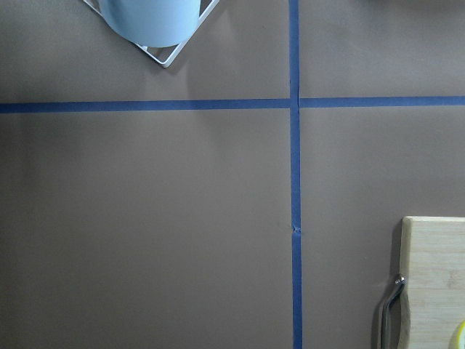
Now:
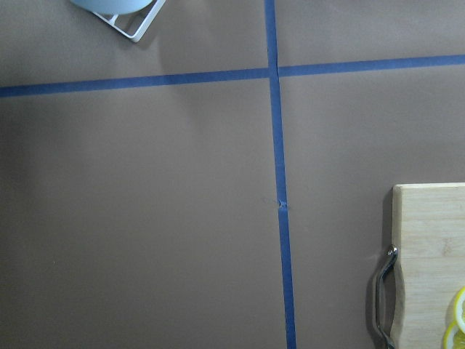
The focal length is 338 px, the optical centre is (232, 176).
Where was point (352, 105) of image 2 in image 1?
[367, 138]
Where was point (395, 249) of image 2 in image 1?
[403, 279]
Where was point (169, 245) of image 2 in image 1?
[185, 263]
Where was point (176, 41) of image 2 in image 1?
[203, 69]
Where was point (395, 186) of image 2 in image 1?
[405, 218]
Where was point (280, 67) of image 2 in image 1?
[300, 98]
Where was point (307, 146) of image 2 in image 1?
[323, 175]
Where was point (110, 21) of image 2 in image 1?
[143, 47]
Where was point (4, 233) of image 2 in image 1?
[25, 243]
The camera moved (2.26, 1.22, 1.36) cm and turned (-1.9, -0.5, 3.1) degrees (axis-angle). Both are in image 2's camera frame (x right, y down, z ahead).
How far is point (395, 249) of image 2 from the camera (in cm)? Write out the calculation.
Match in image 1: (403, 279)
Lens distortion: small
With the camera's turn undone = (403, 279) rotated by (1.9, 0.5, -3.1) degrees = (410, 258)
Parallax in x = 410 - 395 = 15 px
Pixels from centre = 410 - 232 = 178 px
Depth = (focal length * move right - pixels from centre * move ahead) / parallax = (338 * 2.26 - 178 * 1.36) / 15 = (763.88 - 242.08) / 15 = 521.8 / 15 = 34.8 cm
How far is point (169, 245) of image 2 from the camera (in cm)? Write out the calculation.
Match in image 1: (185, 263)
Lens distortion: small
With the camera's turn undone = (185, 263) rotated by (1.9, 0.5, -3.1) degrees = (193, 253)
Parallax in x = 193 - 169 = 24 px
Pixels from centre = 193 - 232 = -39 px
Depth = (focal length * move right - pixels from centre * move ahead) / parallax = (338 * 2.26 - (-39) * 1.36) / 24 = (763.88 - (-53.04)) / 24 = 816.92 / 24 = 34.0 cm
